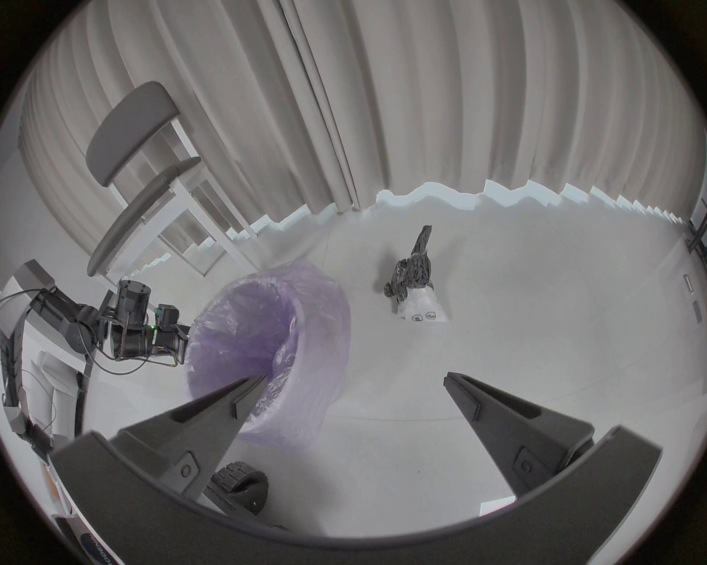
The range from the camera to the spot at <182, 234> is 91cm.
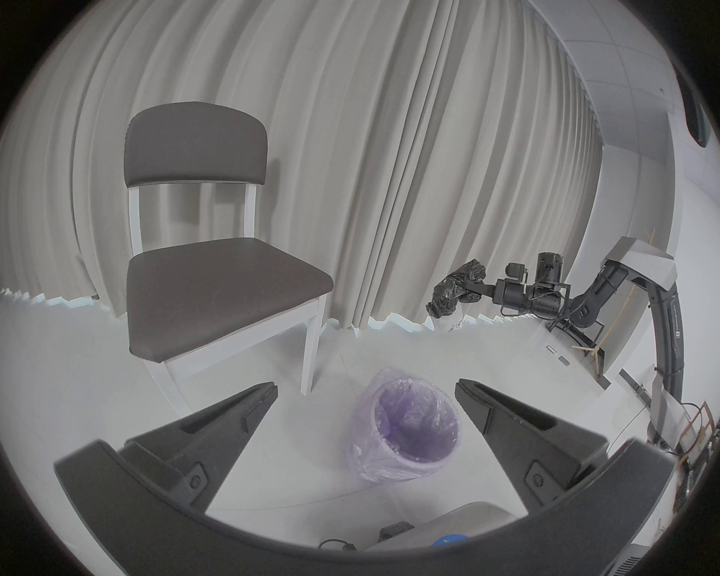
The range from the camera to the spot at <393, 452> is 29cm.
